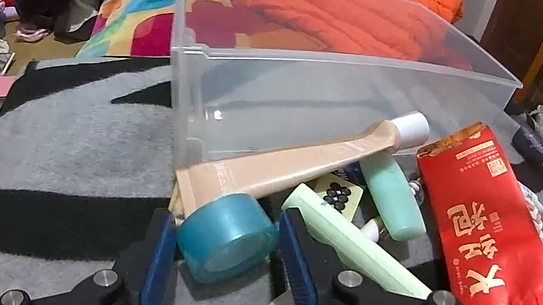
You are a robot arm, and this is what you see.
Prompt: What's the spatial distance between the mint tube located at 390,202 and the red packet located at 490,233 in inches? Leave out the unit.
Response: 2.4

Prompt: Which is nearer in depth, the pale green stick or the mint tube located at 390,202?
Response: pale green stick

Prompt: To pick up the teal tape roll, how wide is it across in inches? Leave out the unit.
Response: 1.5

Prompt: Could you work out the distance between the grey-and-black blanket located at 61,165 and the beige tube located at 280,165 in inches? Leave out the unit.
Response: 4.9

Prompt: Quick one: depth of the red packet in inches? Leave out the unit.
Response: 4.6

